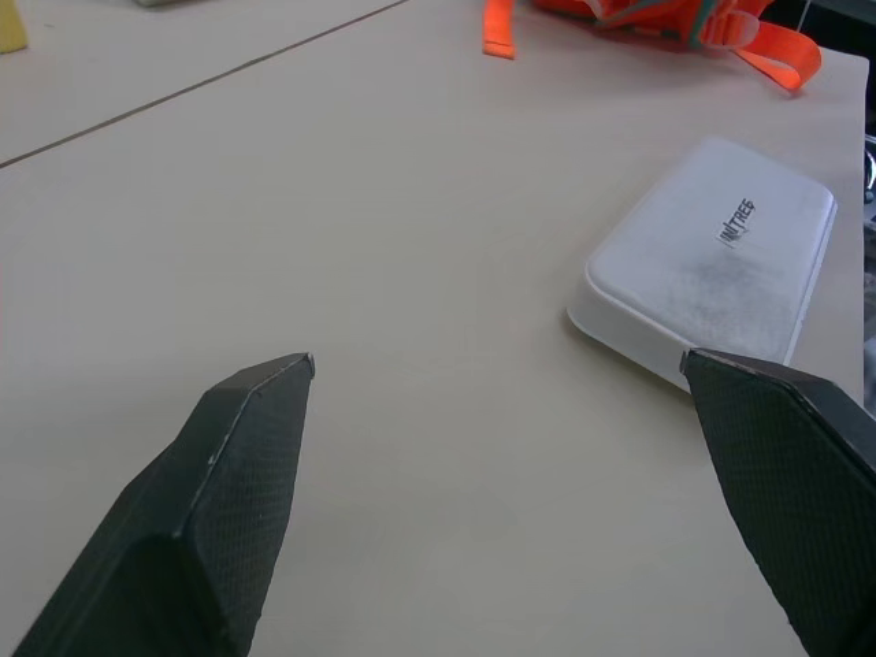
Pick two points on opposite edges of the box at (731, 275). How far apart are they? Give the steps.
Physical span ≈ 8.4 cm
Edge pixels: (622, 221), (807, 313)
Apparent span = √((807 − 622)² + (313 − 221)²) = 207 px
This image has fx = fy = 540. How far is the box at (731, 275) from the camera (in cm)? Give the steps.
Depth = focal length × physical span / apparent span = 540 × 8.4 / 207 = 21.9 cm
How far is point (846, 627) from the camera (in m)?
0.062
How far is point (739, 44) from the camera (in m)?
0.457
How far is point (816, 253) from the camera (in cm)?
25.1
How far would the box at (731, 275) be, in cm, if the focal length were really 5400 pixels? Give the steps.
Depth = focal length × physical span / apparent span = 5400 × 8.4 / 207 = 219.1 cm
